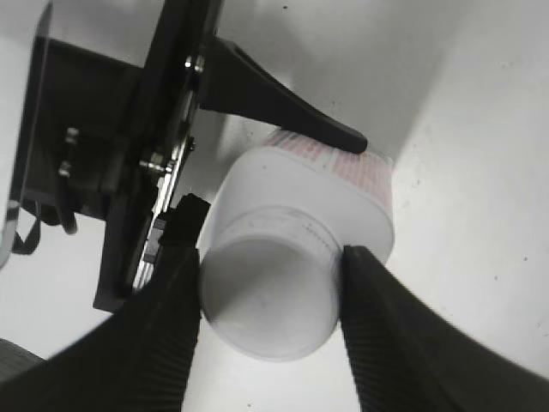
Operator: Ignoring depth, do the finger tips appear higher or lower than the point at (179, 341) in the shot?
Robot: higher
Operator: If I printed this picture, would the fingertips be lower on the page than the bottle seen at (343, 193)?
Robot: yes
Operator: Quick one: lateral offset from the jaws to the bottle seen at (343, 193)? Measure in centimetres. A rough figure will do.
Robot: 2 cm to the right
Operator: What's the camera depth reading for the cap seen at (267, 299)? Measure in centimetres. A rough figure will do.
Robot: about 10 cm
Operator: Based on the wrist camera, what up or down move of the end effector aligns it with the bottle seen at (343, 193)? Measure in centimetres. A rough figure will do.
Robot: 2 cm up
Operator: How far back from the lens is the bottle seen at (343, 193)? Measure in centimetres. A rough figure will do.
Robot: about 12 cm
